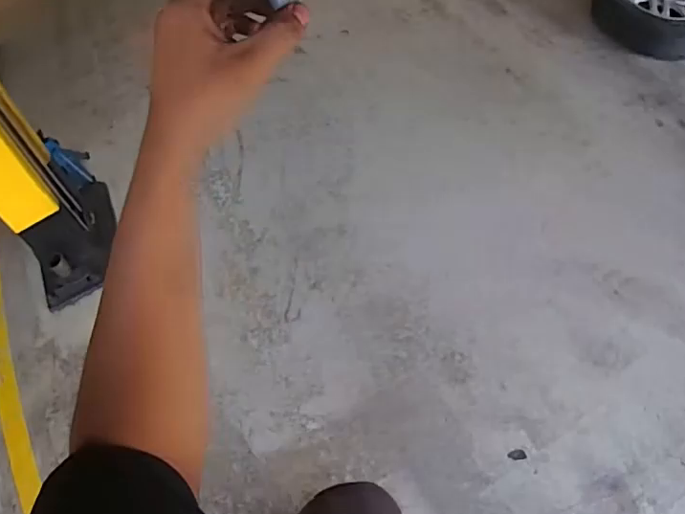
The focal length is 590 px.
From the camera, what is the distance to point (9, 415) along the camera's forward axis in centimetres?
161.7

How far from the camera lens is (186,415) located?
0.394 metres

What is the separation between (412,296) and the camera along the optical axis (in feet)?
5.526

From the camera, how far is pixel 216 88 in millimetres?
337

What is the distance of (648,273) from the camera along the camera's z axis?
5.297 ft

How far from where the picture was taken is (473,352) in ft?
5.199

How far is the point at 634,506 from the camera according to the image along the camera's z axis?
131.9 centimetres

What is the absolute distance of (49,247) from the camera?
1.690 meters

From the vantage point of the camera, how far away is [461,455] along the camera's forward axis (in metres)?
1.440
